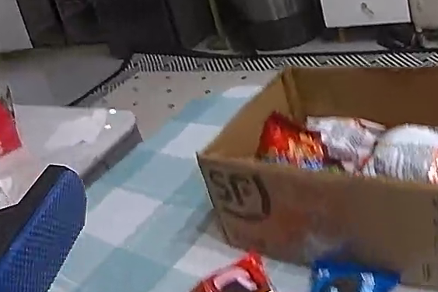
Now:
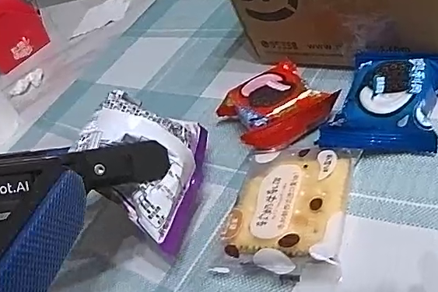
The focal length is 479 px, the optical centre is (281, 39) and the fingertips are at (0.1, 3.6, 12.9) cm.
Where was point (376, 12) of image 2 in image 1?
[338, 233]
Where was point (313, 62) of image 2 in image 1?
[277, 256]
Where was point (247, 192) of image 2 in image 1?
out of view
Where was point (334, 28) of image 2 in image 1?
[299, 236]
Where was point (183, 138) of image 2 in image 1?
out of view
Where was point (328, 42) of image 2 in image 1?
[292, 244]
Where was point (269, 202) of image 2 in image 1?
out of view
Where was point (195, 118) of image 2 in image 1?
out of view
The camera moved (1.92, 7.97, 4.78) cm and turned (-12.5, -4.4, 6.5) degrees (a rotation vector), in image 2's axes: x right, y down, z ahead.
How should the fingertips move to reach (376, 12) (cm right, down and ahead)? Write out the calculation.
Match in image 1: (338, 233)
Lens distortion: too large to triangulate
Depth ≈ 30.2 cm
Right of the camera = (x − centre x) × depth / focal length = (376 − 281) × 30.2 / 479 = 6.0 cm
Down from the camera = (y − centre y) × depth / focal length = (12 − 39) × 30.2 / 479 = -1.7 cm
From the fingertips = (right, down, depth) − fingertips = (6.0, -1.7, 30.2) − (0.1, 3.6, 12.9) = (5.9, -5.3, 17.3) cm
Between the fingers? no
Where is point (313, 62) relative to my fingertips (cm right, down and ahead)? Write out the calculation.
Match in image 1: (277, 256)
Lens distortion: too large to triangulate
Depth ≈ 36.4 cm
Right of the camera = (x − centre x) × depth / focal length = (313 − 281) × 36.4 / 479 = 2.4 cm
Down from the camera = (y − centre y) × depth / focal length = (62 − 39) × 36.4 / 479 = 1.7 cm
From the fingertips = (right, down, depth) − fingertips = (2.4, 1.7, 36.4) − (0.1, 3.6, 12.9) = (2.3, -1.9, 23.5) cm
Between the fingers? no
